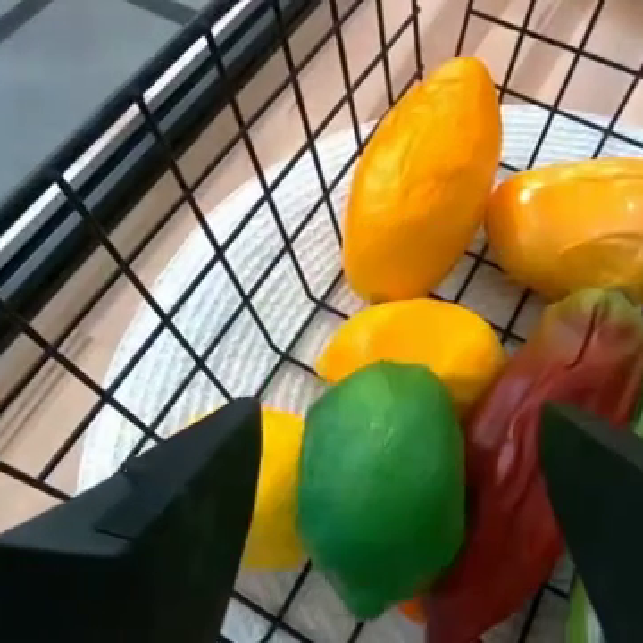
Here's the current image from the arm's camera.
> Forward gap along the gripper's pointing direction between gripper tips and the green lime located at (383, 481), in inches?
About 1.2in.
